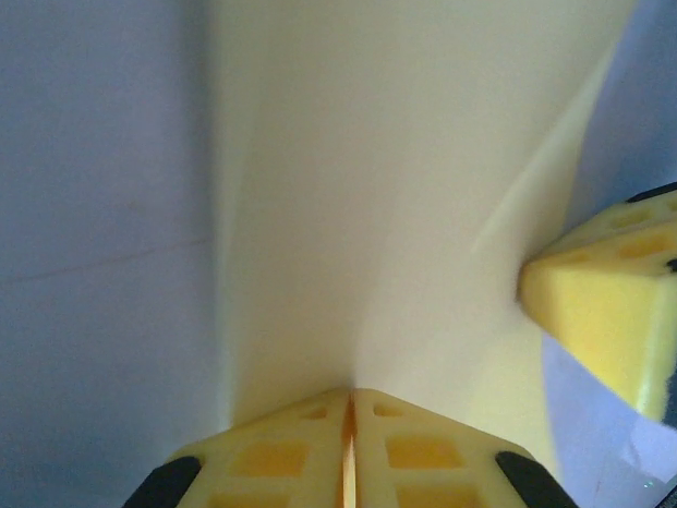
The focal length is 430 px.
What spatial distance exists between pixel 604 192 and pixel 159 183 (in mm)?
120

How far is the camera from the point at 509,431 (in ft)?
0.47

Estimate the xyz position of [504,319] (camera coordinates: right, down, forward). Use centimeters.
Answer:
(4.5, 1.8, 11.6)

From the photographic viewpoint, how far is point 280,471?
0.211 feet

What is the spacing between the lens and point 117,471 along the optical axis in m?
0.07

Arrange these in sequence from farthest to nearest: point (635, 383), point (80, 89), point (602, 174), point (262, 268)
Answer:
point (602, 174)
point (635, 383)
point (262, 268)
point (80, 89)

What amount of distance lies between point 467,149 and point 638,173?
0.260ft

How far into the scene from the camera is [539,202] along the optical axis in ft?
0.34

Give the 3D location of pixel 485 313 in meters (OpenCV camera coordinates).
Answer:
(0.038, 0.015, 0.110)

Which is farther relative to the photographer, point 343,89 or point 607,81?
point 607,81

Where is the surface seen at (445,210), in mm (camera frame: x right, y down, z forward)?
(22, -9, 88)

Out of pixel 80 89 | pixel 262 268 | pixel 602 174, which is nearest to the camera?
pixel 80 89

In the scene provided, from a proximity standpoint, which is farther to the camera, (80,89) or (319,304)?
(319,304)

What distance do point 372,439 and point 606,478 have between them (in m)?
0.24

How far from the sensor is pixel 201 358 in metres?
0.07

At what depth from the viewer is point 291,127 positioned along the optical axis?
64 mm

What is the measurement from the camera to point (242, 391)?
0.250 ft

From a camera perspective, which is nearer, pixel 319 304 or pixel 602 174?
pixel 319 304

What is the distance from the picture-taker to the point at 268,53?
5.8 centimetres

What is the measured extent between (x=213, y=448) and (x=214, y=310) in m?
0.02

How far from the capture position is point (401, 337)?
95 mm

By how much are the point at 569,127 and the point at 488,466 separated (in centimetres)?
8.0
